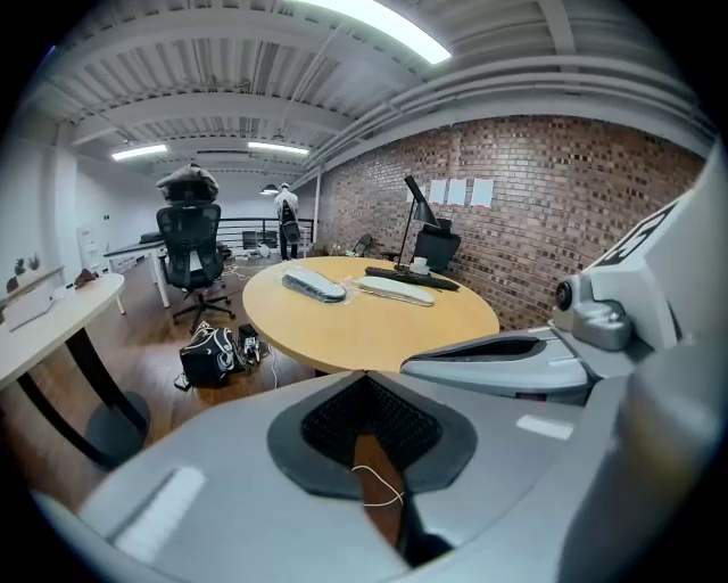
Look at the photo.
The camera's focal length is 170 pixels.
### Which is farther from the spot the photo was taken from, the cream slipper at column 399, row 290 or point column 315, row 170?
point column 315, row 170

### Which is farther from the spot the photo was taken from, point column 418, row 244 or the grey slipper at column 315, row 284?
point column 418, row 244

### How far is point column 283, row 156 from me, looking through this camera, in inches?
159.0 inches

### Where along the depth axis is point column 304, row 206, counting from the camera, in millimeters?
5297 millimeters

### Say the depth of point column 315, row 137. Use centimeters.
311.1 centimeters

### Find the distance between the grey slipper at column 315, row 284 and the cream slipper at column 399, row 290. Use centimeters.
28.1 centimeters

